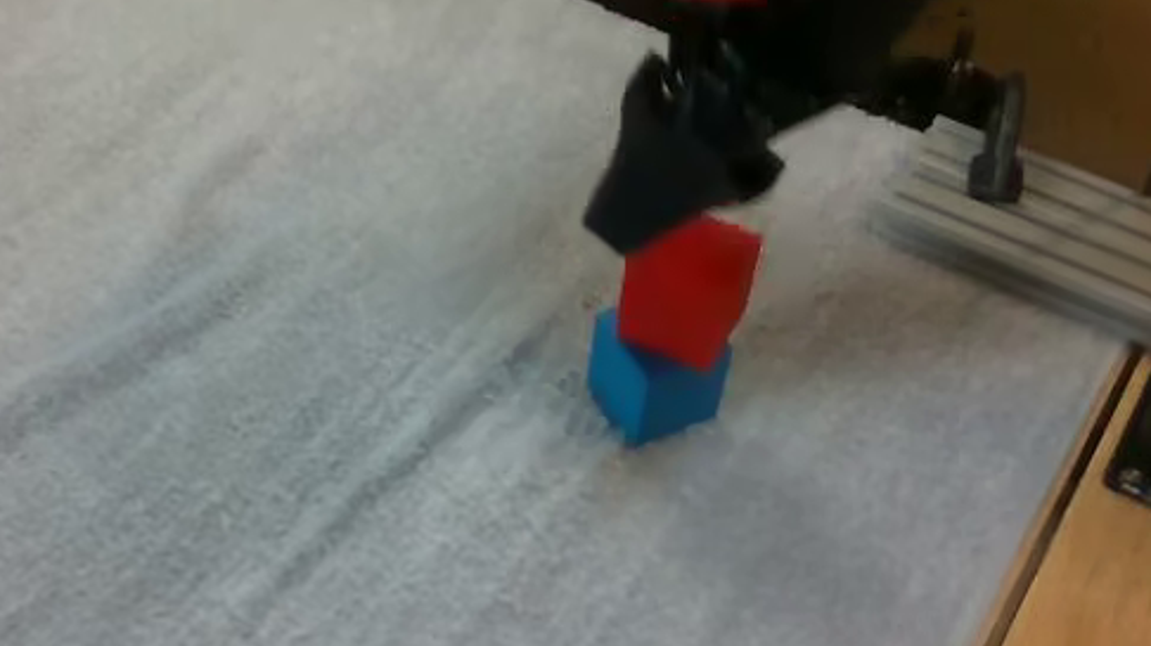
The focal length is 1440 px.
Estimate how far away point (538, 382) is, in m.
0.605
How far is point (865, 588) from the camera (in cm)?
54.6
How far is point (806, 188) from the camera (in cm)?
70.9
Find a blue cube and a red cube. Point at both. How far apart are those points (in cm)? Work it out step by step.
Blue cube: pixel (654, 393), depth ≈ 56.4 cm
Red cube: pixel (690, 289), depth ≈ 53.2 cm
Offset across the image ≈ 3.9 cm
Depth offset = 56.4 - 53.2 = 3.2 cm
Distance = sqrt(offset across the image^2 + depth offset^2) = sqrt(3.9^2 + 3.2^2) = 5.0 cm
